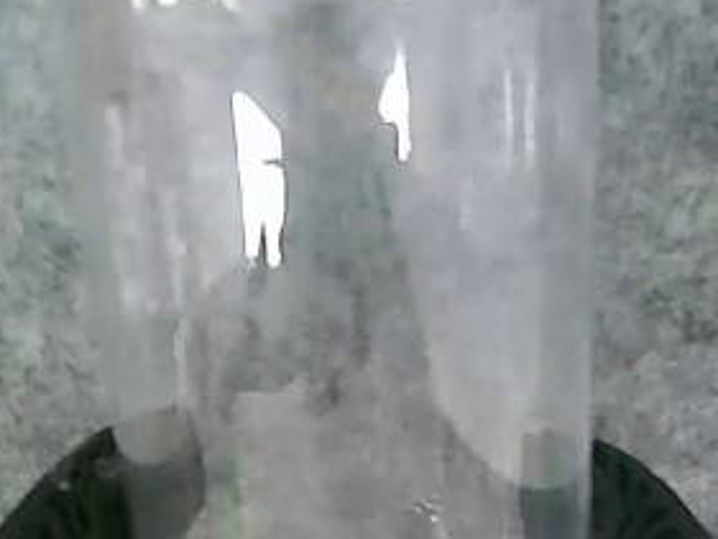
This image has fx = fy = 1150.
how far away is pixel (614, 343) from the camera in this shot Roughly 12.3 centimetres
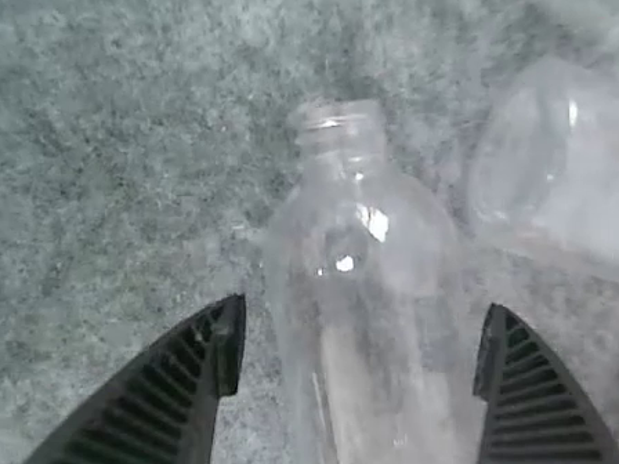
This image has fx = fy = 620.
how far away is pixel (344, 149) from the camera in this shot Roughly 14.8 centimetres
